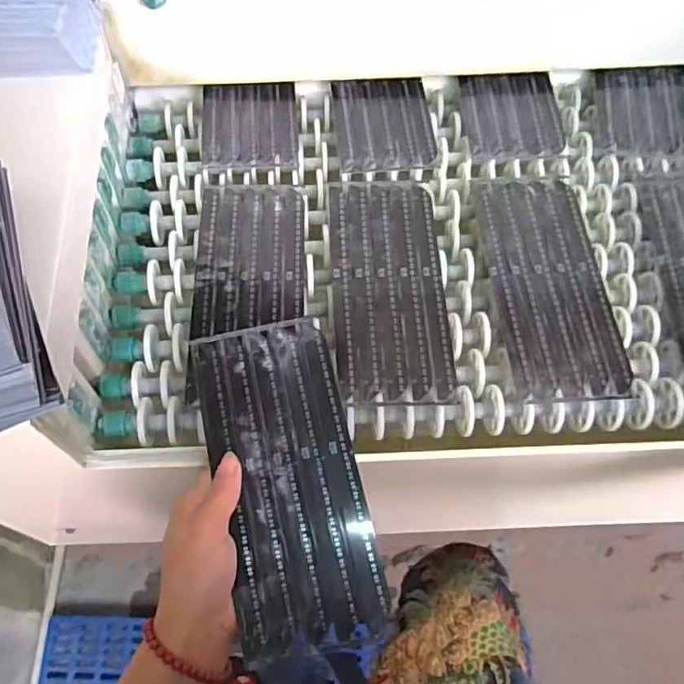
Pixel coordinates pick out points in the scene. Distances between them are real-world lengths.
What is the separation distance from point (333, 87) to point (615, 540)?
1.162 meters

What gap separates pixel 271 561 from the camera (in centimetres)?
37.3

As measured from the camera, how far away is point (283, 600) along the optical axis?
362 mm

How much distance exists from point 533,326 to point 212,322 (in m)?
0.273

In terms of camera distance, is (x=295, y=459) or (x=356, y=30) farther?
(x=356, y=30)

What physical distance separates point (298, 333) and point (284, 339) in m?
0.012

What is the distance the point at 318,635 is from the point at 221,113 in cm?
51.3

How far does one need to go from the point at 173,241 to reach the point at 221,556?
0.314 m

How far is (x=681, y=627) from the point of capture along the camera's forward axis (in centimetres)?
122.5

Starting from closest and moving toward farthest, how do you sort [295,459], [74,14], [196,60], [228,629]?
[228,629] < [295,459] < [74,14] < [196,60]

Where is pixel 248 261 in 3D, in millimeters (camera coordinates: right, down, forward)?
(-89, -69, 536)

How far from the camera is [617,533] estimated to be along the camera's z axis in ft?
4.383

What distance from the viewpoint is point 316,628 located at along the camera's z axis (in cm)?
35.4

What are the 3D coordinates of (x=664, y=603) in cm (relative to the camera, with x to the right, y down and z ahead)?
(66.9, 56.1, 125.5)

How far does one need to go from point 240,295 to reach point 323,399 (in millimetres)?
145

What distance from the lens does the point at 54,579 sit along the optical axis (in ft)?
4.056

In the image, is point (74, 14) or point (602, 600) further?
point (602, 600)

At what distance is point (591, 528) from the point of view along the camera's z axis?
133.9cm

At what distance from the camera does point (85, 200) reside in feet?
1.587

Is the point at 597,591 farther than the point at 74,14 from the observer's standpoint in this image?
Yes

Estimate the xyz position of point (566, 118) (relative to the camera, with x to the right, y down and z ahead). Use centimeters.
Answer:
(22.8, -22.6, 66.6)

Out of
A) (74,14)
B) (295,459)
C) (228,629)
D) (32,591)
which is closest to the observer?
(228,629)

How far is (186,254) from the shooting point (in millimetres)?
559
